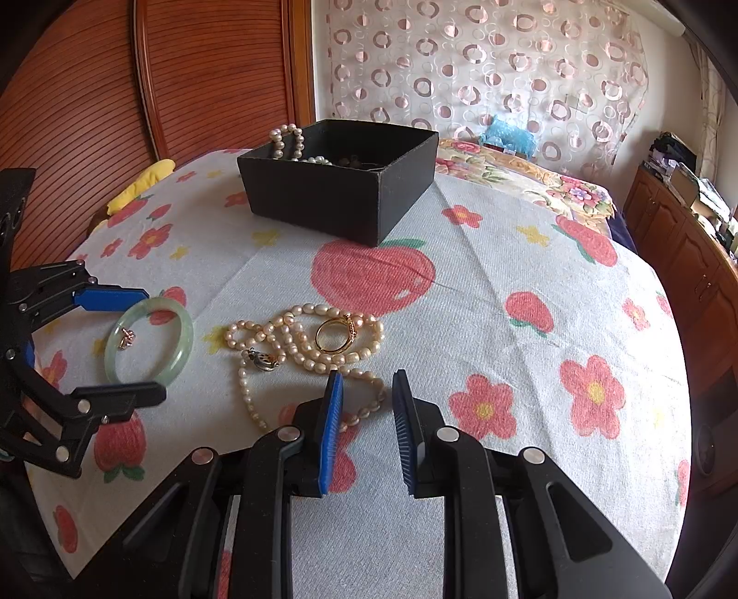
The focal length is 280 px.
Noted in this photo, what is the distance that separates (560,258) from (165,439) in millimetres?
296

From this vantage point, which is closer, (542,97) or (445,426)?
(445,426)

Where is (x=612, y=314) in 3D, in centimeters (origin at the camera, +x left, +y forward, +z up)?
(-18.4, 15.4, -0.3)

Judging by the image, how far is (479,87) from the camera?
1335 millimetres

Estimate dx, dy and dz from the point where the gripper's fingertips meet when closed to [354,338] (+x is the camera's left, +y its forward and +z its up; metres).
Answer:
(0.008, 0.016, 0.022)

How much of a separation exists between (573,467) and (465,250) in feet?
0.52

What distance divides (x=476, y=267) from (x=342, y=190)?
0.10 metres

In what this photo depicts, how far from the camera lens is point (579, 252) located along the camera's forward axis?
0.20 metres

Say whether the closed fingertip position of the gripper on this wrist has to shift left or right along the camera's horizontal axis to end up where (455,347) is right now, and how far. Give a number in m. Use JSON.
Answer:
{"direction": "right", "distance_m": 0.045}

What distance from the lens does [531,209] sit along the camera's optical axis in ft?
0.79

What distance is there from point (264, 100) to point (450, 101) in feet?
4.17

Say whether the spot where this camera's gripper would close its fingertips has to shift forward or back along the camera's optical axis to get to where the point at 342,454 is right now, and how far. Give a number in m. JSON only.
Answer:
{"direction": "back", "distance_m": 0.020}

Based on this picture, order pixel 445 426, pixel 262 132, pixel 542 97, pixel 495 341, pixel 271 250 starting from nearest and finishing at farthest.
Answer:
pixel 445 426
pixel 495 341
pixel 271 250
pixel 262 132
pixel 542 97

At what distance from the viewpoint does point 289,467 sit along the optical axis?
2.75 inches

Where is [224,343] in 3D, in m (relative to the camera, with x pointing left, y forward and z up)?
(0.081, 0.145, -0.018)

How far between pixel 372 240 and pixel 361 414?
0.12 metres

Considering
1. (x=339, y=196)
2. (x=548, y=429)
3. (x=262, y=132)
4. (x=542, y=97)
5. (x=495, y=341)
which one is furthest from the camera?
(x=542, y=97)

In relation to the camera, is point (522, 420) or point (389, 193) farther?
point (389, 193)

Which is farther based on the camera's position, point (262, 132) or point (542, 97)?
point (542, 97)

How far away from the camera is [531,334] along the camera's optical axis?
14.6cm

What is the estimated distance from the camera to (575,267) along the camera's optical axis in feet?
0.61

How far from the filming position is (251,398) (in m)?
0.12

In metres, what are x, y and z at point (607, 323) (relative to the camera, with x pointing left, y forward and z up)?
(-0.172, 0.149, -0.009)

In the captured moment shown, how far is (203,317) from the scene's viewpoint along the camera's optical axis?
157 millimetres

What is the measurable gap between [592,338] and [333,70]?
7.826 feet

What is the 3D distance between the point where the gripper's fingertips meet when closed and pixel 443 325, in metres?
0.05

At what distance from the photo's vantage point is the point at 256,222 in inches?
8.78
